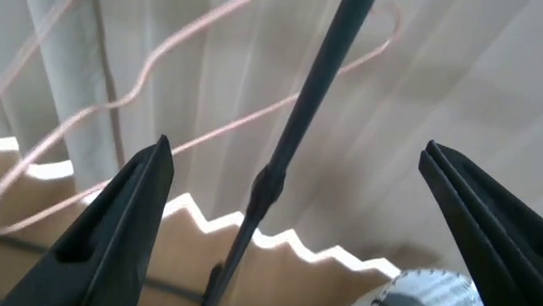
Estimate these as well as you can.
Depth to the spot at (480, 2), please.
[A] 13.3 cm [B] 26.1 cm [C] 51.1 cm
Answer: C
Quick one: depth of the spot at (541, 90)?
[A] 59.8 cm [B] 39.0 cm
Answer: A
Estimate the camera's range to the spot at (480, 44).
[A] 120.0 cm [B] 56.0 cm
Answer: B
Distance of the spot at (480, 44) relative to the spot at (480, 2)?
[A] 7.4 cm [B] 4.5 cm [C] 2.8 cm
Answer: A
How far is the spot at (357, 284) located from the spot at (72, 3)?
[A] 115.2 cm [B] 193.8 cm
Answer: A
Please report the distance between the lens and the spot at (72, 3).
[A] 45.4 cm [B] 98.1 cm [C] 66.7 cm [D] 144.4 cm
Answer: C
What's the range from the camera to the spot at (380, 153)?
[A] 80.4 cm [B] 181.2 cm [C] 272.0 cm [D] 120.7 cm
Answer: A
Does the spot at (357, 284) lie farther from the camera than the spot at (365, 202)?
[A] Yes [B] No
Answer: A
